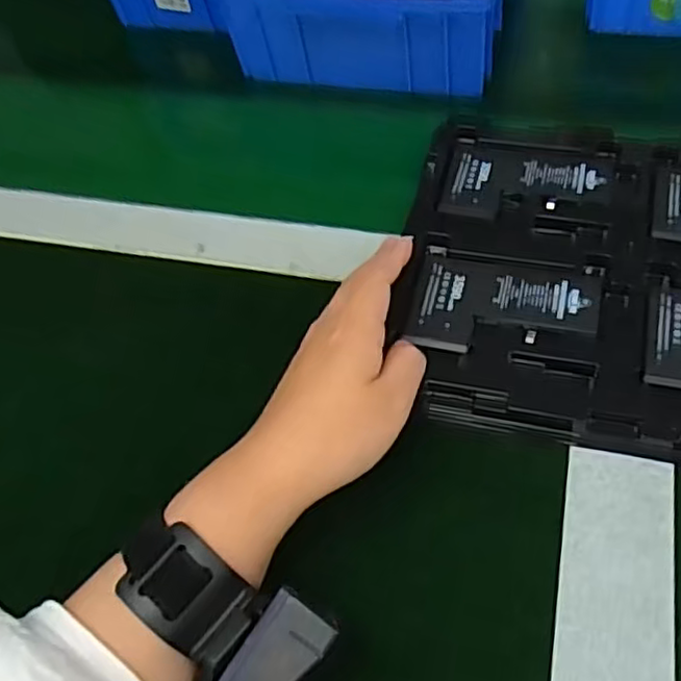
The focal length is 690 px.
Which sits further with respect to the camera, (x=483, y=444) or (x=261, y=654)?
(x=483, y=444)

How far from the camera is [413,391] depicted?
0.328 m

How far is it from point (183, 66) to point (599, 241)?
430 mm

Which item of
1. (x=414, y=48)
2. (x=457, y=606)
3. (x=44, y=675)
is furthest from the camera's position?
(x=414, y=48)

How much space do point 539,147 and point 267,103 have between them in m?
0.314

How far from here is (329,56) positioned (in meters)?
0.510

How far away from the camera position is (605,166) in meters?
0.422

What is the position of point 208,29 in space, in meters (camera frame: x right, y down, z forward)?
(-0.113, -0.271, 0.602)

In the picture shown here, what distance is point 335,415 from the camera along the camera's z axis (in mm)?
311

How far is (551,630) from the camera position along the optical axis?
0.304 m

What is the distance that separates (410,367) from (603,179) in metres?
0.194

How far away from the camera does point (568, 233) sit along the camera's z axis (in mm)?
397

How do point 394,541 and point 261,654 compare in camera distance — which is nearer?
point 261,654

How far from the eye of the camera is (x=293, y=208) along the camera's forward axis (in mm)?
788

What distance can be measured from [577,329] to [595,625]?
0.475 ft

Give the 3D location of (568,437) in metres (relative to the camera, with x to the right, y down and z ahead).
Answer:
(0.113, 0.048, 0.334)

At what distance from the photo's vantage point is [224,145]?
2.363 ft

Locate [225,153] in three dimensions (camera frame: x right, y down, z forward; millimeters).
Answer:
(-119, -197, 729)

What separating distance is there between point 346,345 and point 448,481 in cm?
8.4

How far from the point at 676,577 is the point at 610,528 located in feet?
0.112

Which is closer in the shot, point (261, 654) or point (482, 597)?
point (261, 654)

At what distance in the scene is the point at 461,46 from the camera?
467mm

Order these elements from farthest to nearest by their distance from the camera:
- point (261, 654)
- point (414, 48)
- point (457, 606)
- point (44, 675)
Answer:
point (414, 48) > point (457, 606) > point (261, 654) > point (44, 675)
